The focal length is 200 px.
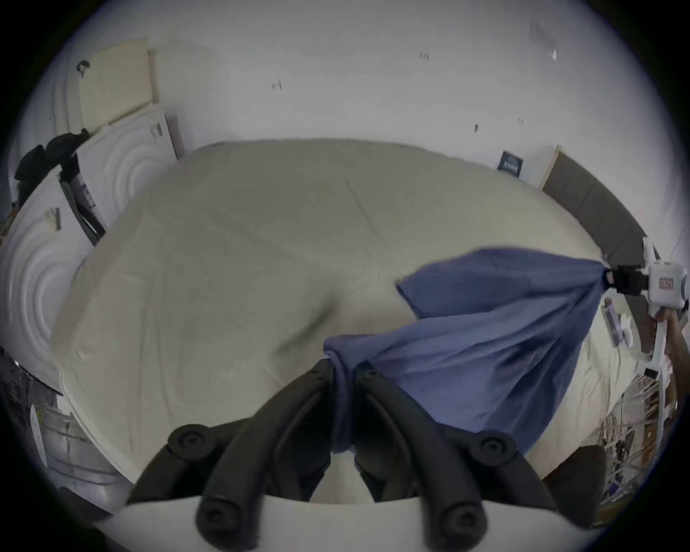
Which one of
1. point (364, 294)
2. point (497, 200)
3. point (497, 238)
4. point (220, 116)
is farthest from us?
point (220, 116)

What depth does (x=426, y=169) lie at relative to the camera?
0.590m

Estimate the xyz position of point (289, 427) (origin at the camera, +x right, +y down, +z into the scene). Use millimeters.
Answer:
(-18, 50, 54)

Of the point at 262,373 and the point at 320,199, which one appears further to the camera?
the point at 320,199

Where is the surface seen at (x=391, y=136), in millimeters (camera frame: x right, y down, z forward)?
(217, -664, 801)

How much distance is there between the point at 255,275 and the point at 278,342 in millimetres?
106

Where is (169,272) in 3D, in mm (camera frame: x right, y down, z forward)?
(-302, -8, 264)

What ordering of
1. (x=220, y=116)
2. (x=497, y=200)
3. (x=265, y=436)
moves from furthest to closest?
(x=220, y=116) → (x=497, y=200) → (x=265, y=436)

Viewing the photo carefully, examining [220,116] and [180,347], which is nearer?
[180,347]

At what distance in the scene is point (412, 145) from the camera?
82.4 cm

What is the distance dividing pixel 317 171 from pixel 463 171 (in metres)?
0.585

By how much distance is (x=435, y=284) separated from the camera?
0.879ft

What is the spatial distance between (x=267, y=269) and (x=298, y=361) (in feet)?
0.457

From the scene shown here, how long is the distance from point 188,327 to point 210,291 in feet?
0.198

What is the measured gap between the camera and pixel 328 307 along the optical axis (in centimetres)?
24.9

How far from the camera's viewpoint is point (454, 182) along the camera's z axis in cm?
55.3

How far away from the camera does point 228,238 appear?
0.311m

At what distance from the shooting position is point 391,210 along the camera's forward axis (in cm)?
39.1

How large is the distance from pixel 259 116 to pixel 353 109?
1.451 ft

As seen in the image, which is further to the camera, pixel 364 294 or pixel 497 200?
pixel 497 200

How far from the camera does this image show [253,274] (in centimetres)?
27.0

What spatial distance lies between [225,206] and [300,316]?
31.3 cm

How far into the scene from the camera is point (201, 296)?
24.3cm
